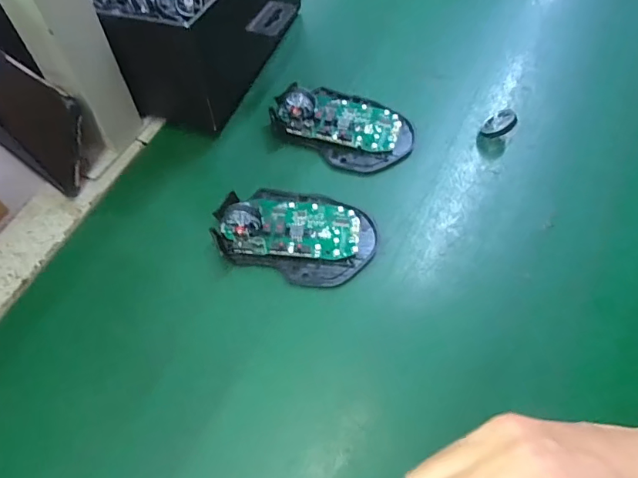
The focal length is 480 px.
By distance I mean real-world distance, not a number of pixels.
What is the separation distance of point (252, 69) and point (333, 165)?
0.129 meters

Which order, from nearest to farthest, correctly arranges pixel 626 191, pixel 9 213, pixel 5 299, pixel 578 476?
pixel 578 476 < pixel 5 299 < pixel 9 213 < pixel 626 191

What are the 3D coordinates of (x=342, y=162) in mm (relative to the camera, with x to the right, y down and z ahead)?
(18, -62, 400)

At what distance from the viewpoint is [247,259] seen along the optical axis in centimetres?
34.5

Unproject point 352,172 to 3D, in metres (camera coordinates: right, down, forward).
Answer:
(0.026, -0.054, 0.399)

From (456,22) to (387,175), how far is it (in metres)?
0.235

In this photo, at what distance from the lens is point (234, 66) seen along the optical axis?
0.447 metres

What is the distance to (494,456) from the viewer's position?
18.4 centimetres

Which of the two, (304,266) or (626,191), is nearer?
(304,266)

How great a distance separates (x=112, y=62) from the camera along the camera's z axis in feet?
1.174

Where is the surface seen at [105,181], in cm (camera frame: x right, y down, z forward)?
(-17.6, -4.7, 38.8)

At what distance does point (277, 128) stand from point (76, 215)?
7.06 inches

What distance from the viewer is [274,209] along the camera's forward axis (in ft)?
1.198

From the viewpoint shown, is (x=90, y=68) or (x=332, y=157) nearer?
(x=90, y=68)

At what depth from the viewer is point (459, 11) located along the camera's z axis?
53.7 centimetres

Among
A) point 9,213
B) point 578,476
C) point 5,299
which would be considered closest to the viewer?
point 578,476

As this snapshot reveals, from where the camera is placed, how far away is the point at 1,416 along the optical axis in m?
0.330

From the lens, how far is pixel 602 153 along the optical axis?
1.461 feet

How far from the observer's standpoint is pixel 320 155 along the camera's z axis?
40.6 centimetres

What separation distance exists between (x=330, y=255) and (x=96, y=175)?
8.12 inches

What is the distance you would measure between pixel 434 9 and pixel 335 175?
0.861ft
